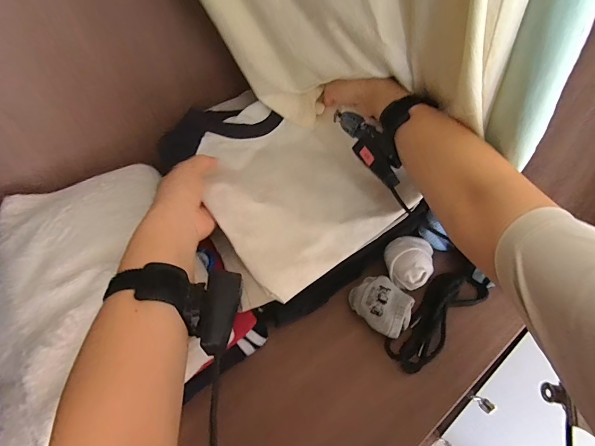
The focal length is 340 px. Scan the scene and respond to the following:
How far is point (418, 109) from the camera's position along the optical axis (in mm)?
339

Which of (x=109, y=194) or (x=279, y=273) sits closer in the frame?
(x=279, y=273)

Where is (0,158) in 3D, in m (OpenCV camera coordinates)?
(-0.366, -0.080, 0.459)

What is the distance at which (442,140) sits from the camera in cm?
29.8

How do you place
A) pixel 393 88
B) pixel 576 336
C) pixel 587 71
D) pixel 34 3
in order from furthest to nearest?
pixel 34 3 > pixel 393 88 > pixel 587 71 > pixel 576 336

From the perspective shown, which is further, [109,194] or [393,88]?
[109,194]

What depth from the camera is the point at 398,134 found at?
0.350 meters

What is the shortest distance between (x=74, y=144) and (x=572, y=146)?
0.626m

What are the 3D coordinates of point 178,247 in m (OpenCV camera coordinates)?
(-0.107, 0.023, 0.321)

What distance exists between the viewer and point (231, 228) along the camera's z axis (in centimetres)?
40.1

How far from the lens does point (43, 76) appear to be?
466 mm

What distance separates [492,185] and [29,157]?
559mm

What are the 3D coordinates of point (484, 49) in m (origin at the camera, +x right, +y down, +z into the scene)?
(0.138, -0.127, 0.235)

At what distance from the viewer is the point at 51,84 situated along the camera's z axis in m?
0.474

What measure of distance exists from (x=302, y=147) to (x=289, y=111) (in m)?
0.056

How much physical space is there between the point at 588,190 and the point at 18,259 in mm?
626

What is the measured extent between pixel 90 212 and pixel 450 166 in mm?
427

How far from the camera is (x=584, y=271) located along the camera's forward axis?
0.634ft

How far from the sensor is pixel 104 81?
509 mm

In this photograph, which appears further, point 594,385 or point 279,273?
point 279,273

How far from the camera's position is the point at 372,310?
389 mm

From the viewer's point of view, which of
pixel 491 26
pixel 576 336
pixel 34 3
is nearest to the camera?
pixel 576 336

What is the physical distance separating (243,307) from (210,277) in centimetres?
7.8
